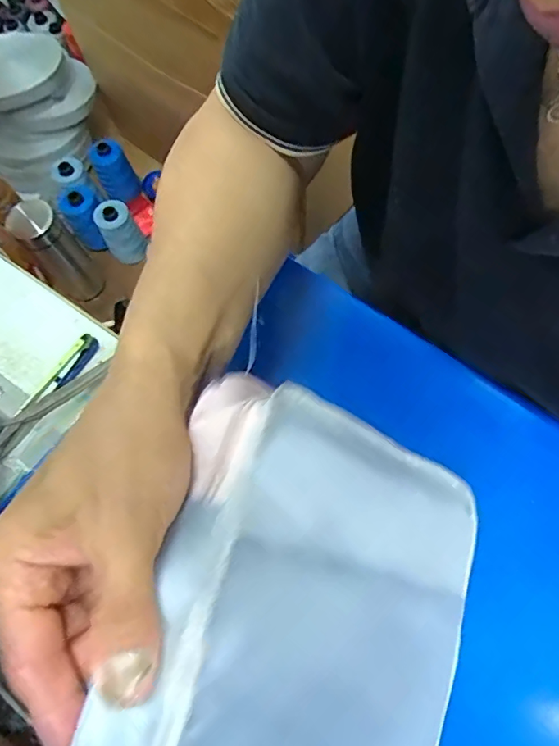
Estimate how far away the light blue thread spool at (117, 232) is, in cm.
86.5
